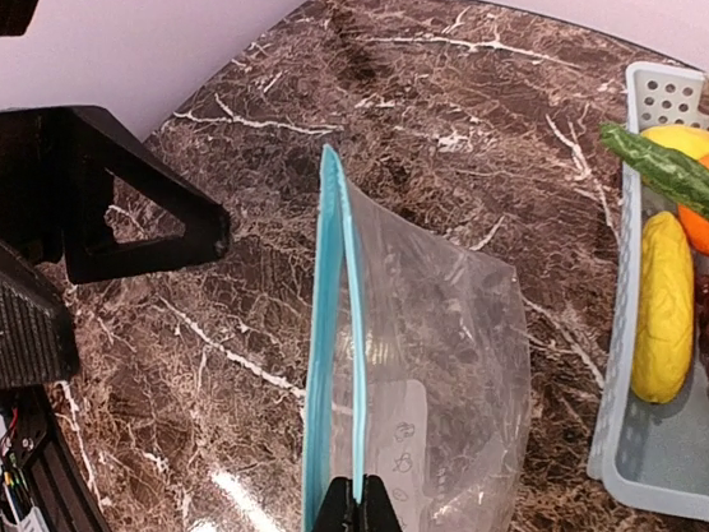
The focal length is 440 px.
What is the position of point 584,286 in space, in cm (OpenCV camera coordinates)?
(16.1, 1.4, 27.8)

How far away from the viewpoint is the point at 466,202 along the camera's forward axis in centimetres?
34.1

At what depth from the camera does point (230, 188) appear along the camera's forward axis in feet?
1.434

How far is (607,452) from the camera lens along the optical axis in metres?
0.156

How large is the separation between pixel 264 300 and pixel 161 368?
11.4 cm

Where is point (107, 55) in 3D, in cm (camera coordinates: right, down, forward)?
(-34.2, -29.3, 49.3)

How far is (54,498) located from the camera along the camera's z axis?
0.317 meters

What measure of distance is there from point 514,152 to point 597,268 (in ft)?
0.416

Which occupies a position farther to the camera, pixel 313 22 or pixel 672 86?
pixel 313 22

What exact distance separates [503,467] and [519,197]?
20.4cm

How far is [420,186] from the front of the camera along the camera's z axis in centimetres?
36.3

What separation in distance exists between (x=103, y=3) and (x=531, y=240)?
59.3 centimetres

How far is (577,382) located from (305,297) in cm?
21.0

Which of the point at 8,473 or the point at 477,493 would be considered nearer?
the point at 477,493

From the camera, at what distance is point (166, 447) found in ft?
1.028

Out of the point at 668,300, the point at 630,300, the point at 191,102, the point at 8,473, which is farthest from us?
the point at 191,102

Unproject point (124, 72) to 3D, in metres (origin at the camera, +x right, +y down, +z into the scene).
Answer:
(-0.327, -0.277, 0.523)

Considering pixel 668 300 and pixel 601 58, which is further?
pixel 601 58

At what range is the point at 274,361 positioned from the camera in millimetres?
324

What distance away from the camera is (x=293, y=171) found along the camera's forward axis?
41.8 cm

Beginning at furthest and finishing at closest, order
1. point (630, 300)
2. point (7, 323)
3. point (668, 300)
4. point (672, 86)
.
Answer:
1. point (672, 86)
2. point (668, 300)
3. point (630, 300)
4. point (7, 323)

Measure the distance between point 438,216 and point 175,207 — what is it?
0.829ft

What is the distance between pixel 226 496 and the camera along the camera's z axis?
0.279m
